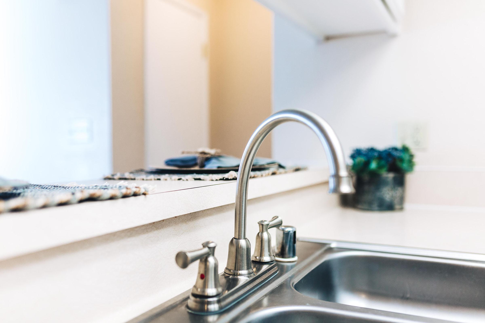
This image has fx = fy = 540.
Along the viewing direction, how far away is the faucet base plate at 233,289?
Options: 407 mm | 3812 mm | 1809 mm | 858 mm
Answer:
858 mm
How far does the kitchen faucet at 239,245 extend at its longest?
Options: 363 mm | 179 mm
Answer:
363 mm
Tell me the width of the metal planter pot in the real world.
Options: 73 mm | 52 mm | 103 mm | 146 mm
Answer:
146 mm
